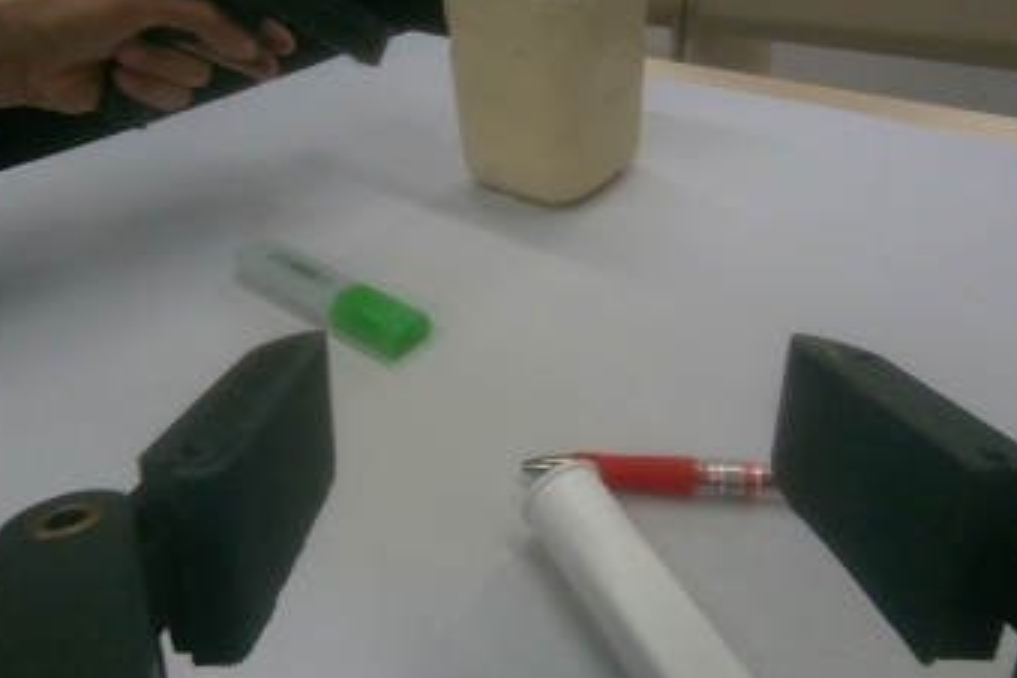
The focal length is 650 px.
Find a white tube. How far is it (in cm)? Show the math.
Position in the image: (673, 652)
Endpoints: (595, 620), (665, 568)
Apparent span = √((665 − 595)² + (620 − 568)²) = 87 px
Real span ≈ 2.2 cm
Depth = focal length × real span ÷ apparent span = 650 × 2.2 ÷ 87 = 16.4 cm
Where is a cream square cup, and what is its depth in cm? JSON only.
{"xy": [544, 22], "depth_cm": 29.9}
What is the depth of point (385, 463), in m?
0.227
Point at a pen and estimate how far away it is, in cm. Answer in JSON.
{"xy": [637, 472], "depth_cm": 20.5}
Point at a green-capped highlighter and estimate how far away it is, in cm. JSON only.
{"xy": [364, 313], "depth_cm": 27.6}
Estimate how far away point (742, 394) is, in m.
0.239
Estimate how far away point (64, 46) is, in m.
0.305
